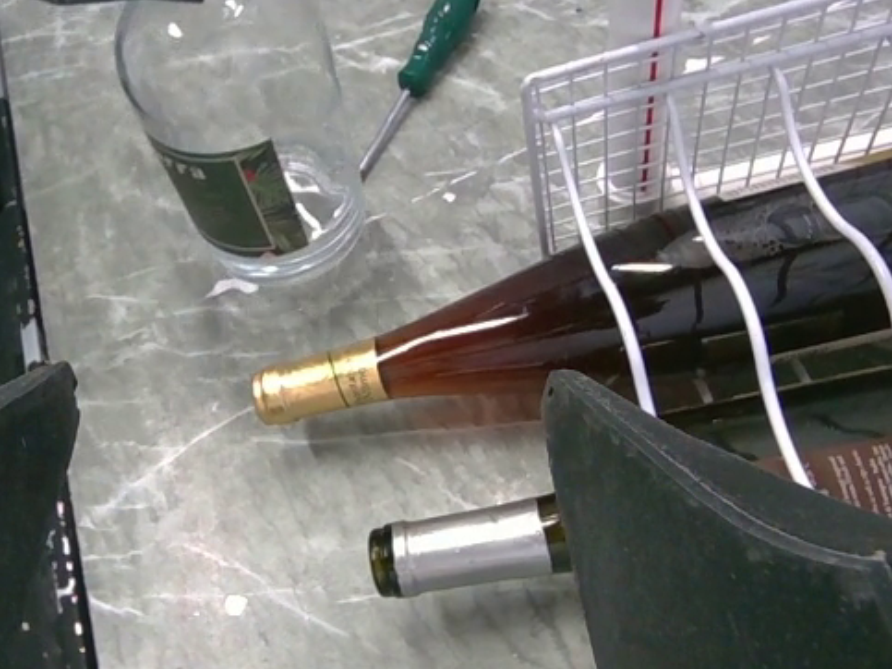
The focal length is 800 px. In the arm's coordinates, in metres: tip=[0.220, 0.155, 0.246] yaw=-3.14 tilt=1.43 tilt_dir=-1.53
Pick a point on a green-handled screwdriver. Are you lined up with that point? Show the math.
Green-handled screwdriver: pixel (427, 54)
Going straight down, the gripper lands at: (452, 592)
Gap right in the image ≈ 0.005 m (measured parallel to the ground, though from here the point appears left of the landing spot)
Gap up in the image ≈ 0.320 m
Image right, in the arm's axes = (cos(yaw), sin(yaw)) = (cos(-3.14), sin(-3.14)) = (-1.000, -0.002)
Image up, in the arm's axes = (-sin(yaw), cos(yaw)) = (0.002, -1.000)
Move = gap right × image right + gap up × image up = 0.005 × (-1.000, -0.002) + 0.320 × (0.002, -1.000) = (-0.004, -0.320) m
Target = tip + move = (0.220, 0.155) + (-0.004, -0.320) = (0.216, -0.165) m
Length of the move = √((-0.004)² + (-0.320)²) = 0.320 m
Lined up (within 0.02 m)? 0.320 ≥ 0.02, so no
